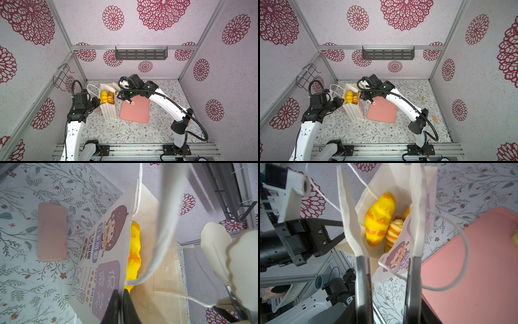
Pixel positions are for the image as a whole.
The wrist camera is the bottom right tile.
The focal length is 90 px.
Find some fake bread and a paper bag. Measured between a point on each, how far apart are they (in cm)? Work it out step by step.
Fake bread: at (378, 218), depth ≈ 20.8 cm
Paper bag: at (399, 184), depth ≈ 21.5 cm
Gap across the image ≈ 9.4 cm
Depth gap = 21.5 − 20.8 = 0.7 cm
Straight-line distance = √(gap across the image² + depth gap²) = √(9.4² + 0.7²) = 9.4 cm
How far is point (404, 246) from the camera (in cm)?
20.5
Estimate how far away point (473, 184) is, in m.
0.347
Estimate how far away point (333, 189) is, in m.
0.433
